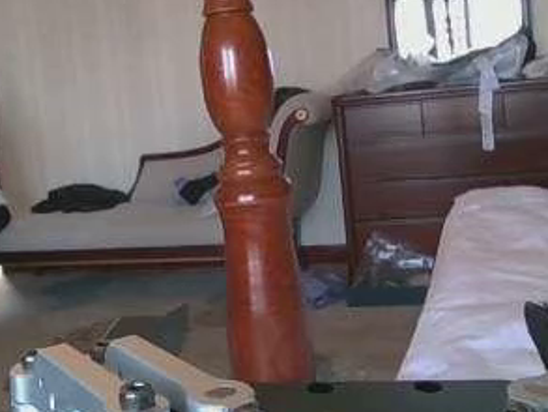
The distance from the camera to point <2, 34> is 14.3 feet.
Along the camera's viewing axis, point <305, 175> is 11.5 feet out.
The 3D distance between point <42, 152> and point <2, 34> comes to 2.4 feet.
